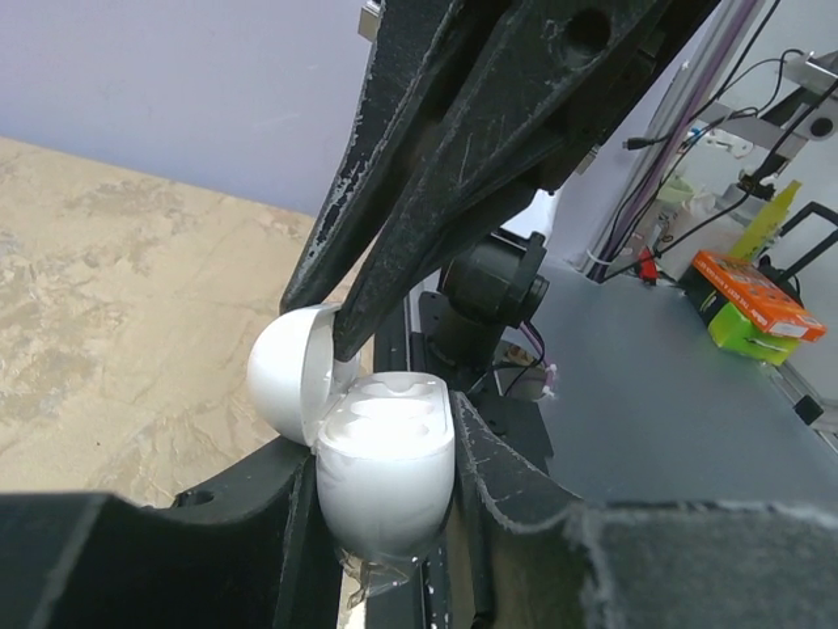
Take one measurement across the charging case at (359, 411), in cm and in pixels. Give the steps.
Real size: about 5.2 cm
Edge pixels: (297, 309), (435, 535)
Size in the image = sqrt((435 - 297)^2 + (535 - 309)^2) = 265 px
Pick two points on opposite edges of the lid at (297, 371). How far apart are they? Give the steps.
Real size: about 2.8 cm
Edge pixels: (266, 420), (338, 307)
Size in the image = sqrt((338 - 266)^2 + (420 - 307)^2) = 134 px
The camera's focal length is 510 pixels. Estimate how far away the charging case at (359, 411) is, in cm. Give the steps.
Depth = focal length * real size / size in the image = 510 * 5.2 / 265 = 10.0 cm
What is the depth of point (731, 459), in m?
0.53
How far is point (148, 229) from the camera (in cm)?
53.6
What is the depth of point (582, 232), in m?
0.77
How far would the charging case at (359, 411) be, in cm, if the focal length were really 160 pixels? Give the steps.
Depth = focal length * real size / size in the image = 160 * 5.2 / 265 = 3.1 cm
